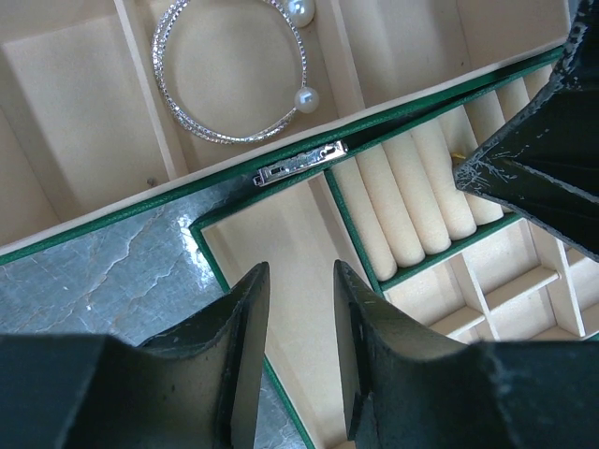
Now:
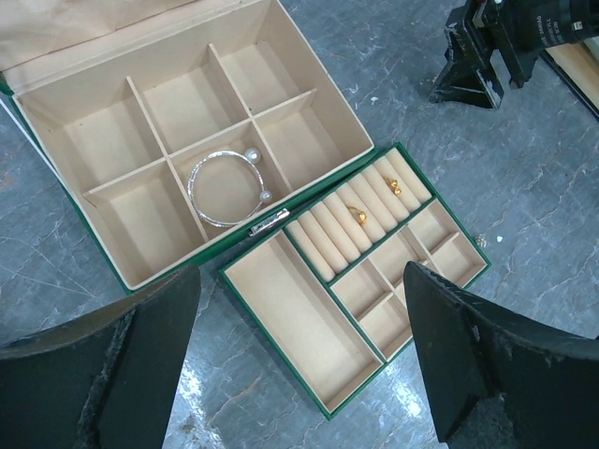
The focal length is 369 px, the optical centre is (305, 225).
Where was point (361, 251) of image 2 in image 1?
[454, 237]
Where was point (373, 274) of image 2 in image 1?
[460, 276]
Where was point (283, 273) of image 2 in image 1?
[307, 244]
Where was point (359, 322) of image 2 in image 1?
hidden
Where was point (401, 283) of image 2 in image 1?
[501, 303]
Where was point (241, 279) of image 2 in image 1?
[234, 241]
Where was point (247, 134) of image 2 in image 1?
out of view
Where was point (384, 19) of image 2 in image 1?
out of view
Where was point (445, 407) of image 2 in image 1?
on the gripper
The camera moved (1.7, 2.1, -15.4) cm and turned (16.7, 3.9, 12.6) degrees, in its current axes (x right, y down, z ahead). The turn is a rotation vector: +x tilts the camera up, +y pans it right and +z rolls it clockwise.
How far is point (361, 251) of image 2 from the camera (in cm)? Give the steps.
In image 1: (454, 237)
Lens distortion: small
With the camera's turn undone = (454, 237) rotated by (-16.7, -3.9, -12.6) degrees = (442, 315)
Shift in x = 442 - 361 = 81 px
Pixels from centre = 442 - 305 = 137 px
Depth = (focal length * move right - pixels from centre * move ahead) / shift = (369 * 1.7 - 137 * (-15.4)) / 81 = (627.3 - (-2109.8)) / 81 = 2737.1 / 81 = 33.8 cm
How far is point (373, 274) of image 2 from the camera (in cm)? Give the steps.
In image 1: (460, 276)
Lens distortion: small
With the camera's turn undone = (460, 276) rotated by (-16.7, -3.9, -12.6) degrees = (461, 354)
Shift in x = 461 - 373 = 88 px
Pixels from centre = 461 - 305 = 156 px
Depth = (focal length * move right - pixels from centre * move ahead) / shift = (369 * 1.7 - 156 * (-15.4)) / 88 = (627.3 - (-2402.4)) / 88 = 3029.7 / 88 = 34.4 cm
